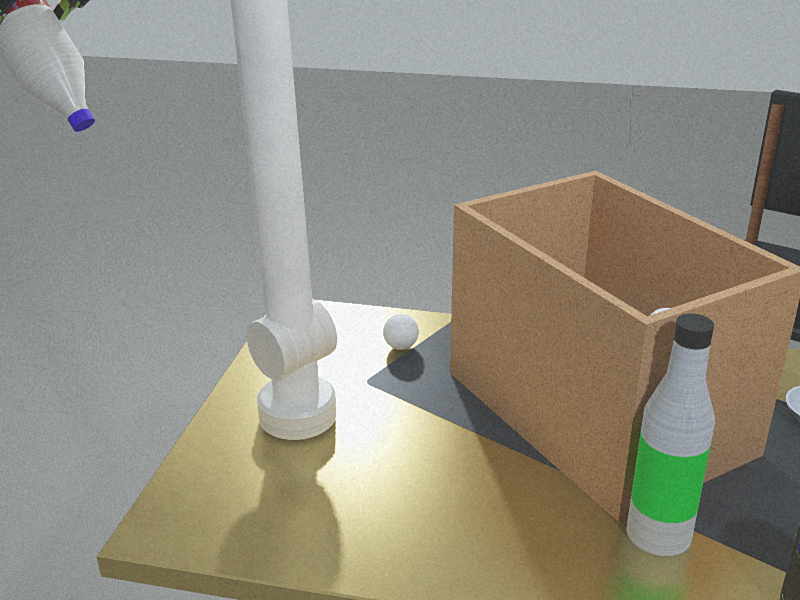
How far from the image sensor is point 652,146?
435.5 cm

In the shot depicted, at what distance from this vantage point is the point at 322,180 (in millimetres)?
4001

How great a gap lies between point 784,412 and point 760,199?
1395mm

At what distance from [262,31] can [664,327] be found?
436 mm

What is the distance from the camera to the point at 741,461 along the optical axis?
0.956 m

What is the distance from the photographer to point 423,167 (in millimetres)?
4131

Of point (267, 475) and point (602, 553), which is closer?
point (602, 553)

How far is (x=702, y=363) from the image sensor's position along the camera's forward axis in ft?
2.509

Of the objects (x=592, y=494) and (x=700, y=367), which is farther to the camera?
(x=592, y=494)

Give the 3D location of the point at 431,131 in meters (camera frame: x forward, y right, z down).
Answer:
(4.565, 0.156, -0.834)

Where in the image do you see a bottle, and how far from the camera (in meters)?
(674,445), 0.787 meters

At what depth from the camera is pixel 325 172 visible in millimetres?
4085

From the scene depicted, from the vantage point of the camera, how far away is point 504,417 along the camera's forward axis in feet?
3.368

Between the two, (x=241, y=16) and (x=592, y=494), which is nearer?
(x=241, y=16)

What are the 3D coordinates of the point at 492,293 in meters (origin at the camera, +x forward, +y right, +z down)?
(0.984, 0.099, -0.007)

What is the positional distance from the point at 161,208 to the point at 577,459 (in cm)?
309.2

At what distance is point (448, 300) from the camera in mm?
3055

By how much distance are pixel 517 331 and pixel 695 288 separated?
0.200 meters
